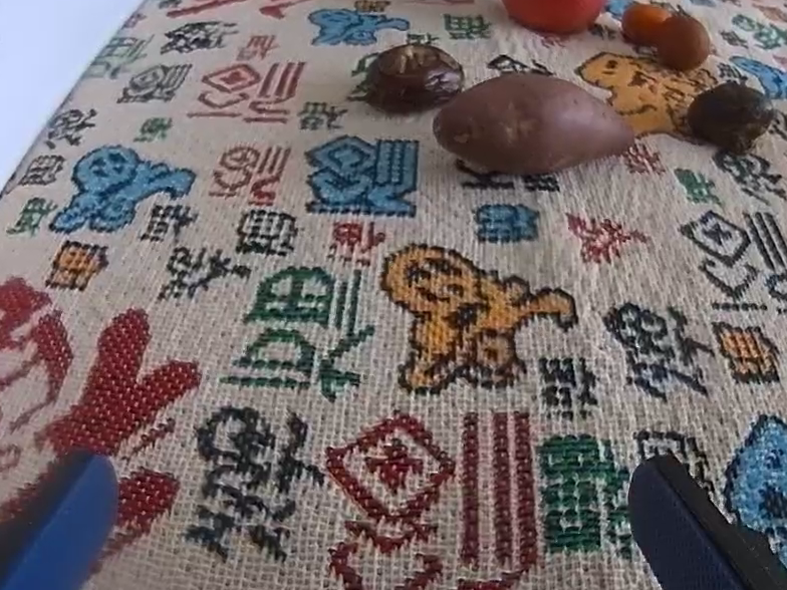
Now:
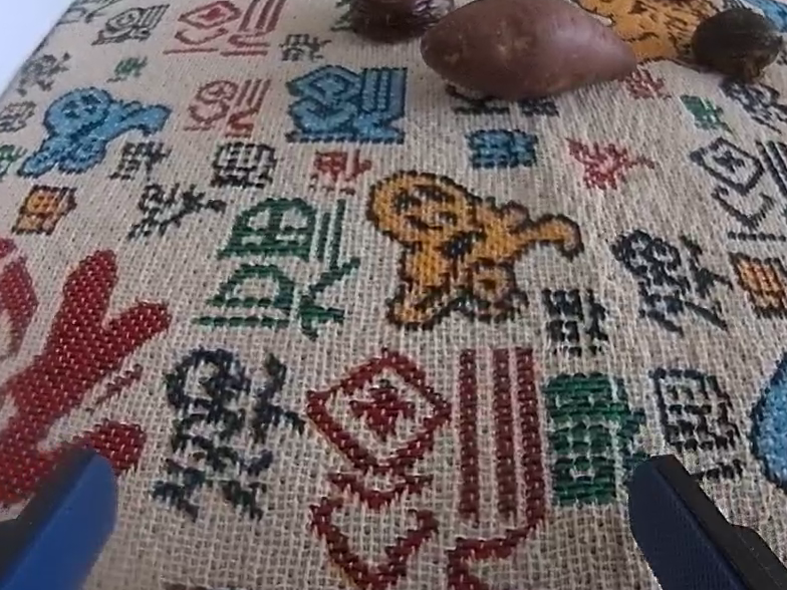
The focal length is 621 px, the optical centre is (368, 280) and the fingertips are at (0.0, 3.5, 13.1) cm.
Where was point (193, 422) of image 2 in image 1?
[222, 473]
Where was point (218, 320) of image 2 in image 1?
[245, 380]
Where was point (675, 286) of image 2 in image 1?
[661, 354]
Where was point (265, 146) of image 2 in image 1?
[286, 216]
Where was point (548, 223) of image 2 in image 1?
[546, 296]
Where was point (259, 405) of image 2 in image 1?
[283, 459]
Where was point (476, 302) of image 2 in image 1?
[479, 369]
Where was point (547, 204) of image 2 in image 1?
[546, 278]
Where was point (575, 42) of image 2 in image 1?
[577, 123]
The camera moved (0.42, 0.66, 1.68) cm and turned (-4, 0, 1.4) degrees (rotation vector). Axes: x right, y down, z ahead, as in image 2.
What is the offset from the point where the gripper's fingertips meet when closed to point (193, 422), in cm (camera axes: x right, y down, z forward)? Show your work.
Same point in image 1: (222, 473)
Lens distortion: small
With the camera's turn undone = (222, 473) rotated by (4, 0, -1.4) degrees = (229, 430)
Parallax in x = 229 - 193 = 36 px
Pixels from centre = 229 - 368 = -139 px
Depth = (focal length · move right - pixels from centre · move ahead) / parallax = (621 · 0.42 - (-139) · 1.68) / 36 = (260.82 - (-233.52)) / 36 = 494.34 / 36 = 13.7 cm
Right of the camera ≈ -4.1 cm
Down from the camera ≈ 3.3 cm
From the fingertips = (right, down, depth) - fingertips = (-4.1, 3.3, 13.7) - (0.0, 3.5, 13.1) = (-4.1, -0.2, 0.6) cm
Is that point where the fingertips would close? maybe
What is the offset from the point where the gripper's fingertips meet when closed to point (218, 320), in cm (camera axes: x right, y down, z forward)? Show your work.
Same point in image 1: (245, 380)
Lens distortion: small
With the camera's turn undone = (245, 380) rotated by (4, 0, -1.4) degrees = (248, 339)
Parallax in x = 248 - 218 = 30 px
Pixels from centre = 248 - 368 = -120 px
Depth = (focal length · move right - pixels from centre · move ahead) / parallax = (621 · 0.42 - (-120) · 1.68) / 30 = (260.82 - (-201.6)) / 30 = 462.42 / 30 = 15.4 cm
Right of the camera = (x - centre x) · depth / focal length = (218 - 368) · 15.4 / 621 = -3.7 cm
Down from the camera = (y - centre y) · depth / focal length = (320 - 280) · 15.4 / 621 = 1.0 cm
From the fingertips = (right, down, depth) - fingertips = (-3.7, 1.0, 15.4) - (0.0, 3.5, 13.1) = (-3.7, -2.5, 2.3) cm
Is that point where the fingertips would close? no
